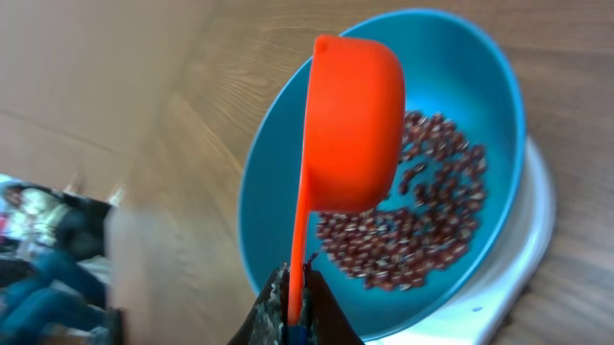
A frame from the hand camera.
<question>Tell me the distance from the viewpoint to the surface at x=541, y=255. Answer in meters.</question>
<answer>Maybe 0.160 m.</answer>
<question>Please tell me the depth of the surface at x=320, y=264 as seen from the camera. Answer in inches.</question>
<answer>The surface at x=320, y=264 sits about 8.0 in away.</answer>
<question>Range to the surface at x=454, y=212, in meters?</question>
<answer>Roughly 0.165 m.</answer>
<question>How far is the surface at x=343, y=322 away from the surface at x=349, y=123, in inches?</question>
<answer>Around 2.0 in.</answer>
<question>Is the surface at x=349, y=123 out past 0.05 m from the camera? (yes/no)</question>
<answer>yes</answer>
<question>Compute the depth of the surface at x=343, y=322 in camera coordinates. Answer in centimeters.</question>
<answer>That's 6.2 cm.</answer>
